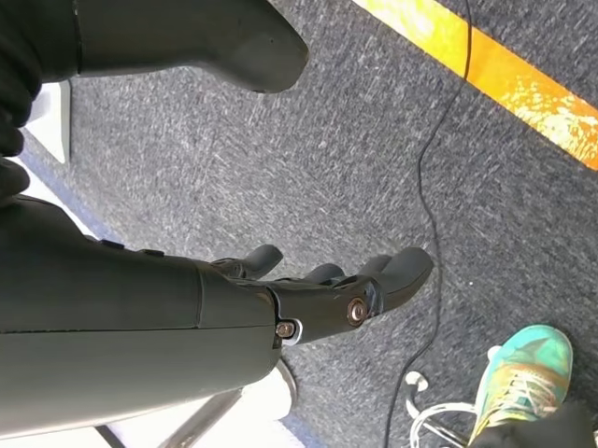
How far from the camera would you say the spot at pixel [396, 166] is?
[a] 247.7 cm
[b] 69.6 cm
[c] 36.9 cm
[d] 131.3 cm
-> [b] 69.6 cm
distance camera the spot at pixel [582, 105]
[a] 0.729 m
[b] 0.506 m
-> [b] 0.506 m
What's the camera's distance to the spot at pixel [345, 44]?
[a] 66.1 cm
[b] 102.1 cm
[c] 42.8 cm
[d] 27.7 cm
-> [a] 66.1 cm
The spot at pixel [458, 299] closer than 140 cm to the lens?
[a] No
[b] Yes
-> [b] Yes
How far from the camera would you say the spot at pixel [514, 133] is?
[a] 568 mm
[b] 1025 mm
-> [a] 568 mm
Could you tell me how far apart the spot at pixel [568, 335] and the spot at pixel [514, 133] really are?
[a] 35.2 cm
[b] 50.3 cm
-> [a] 35.2 cm
